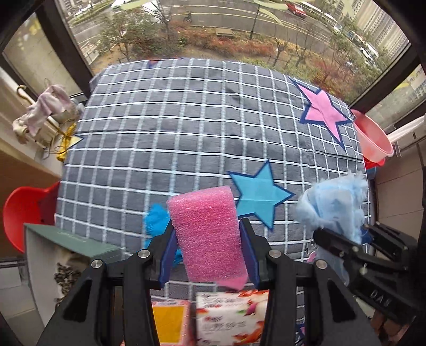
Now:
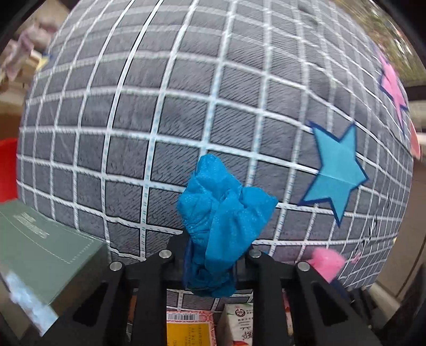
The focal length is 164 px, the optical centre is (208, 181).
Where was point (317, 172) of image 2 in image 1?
[238, 198]
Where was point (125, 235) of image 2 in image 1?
[134, 242]
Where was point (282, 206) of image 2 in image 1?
hidden
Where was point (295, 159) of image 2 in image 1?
hidden
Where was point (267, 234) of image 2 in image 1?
hidden
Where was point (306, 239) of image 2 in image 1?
hidden
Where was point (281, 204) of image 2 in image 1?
hidden
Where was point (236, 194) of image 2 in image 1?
hidden
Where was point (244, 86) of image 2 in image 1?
[187, 162]
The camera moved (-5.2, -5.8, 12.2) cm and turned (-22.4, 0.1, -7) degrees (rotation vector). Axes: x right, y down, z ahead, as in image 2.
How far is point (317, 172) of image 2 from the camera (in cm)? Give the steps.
In image 1: (238, 198)
Lens distortion: too large to triangulate
Depth by eye ≈ 12.9 cm
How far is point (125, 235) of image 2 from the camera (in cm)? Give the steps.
In image 1: (134, 242)
Lens distortion: too large to triangulate
Depth by eye ≈ 12.3 cm
